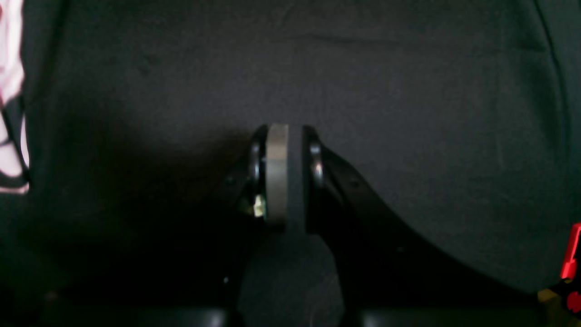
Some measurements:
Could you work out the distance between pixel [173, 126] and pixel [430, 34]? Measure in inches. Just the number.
7

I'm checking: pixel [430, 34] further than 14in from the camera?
No

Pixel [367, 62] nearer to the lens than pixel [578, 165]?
Yes

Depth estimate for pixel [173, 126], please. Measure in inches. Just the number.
6

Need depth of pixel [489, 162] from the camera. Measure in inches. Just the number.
8

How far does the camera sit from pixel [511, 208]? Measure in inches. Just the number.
8

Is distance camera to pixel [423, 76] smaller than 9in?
Yes

